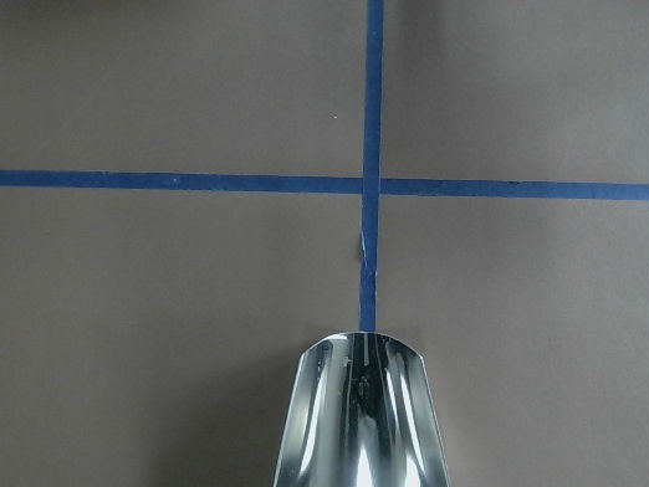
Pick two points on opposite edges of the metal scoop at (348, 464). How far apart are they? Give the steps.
Real size ≈ 9.3 cm
Opposite edges: (277, 464), (445, 464)
Size in the image = 445 - 277 = 168 px
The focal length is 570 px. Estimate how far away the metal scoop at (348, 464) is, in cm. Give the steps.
Distance = focal length · real size / size in the image = 570 · 9.3 / 168 = 31.6 cm
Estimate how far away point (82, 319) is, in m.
0.345
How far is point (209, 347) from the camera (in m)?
0.346
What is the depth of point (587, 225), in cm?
35.1
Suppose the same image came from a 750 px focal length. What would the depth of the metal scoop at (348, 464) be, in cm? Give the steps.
Distance = focal length · real size / size in the image = 750 · 9.3 / 168 = 41.5 cm
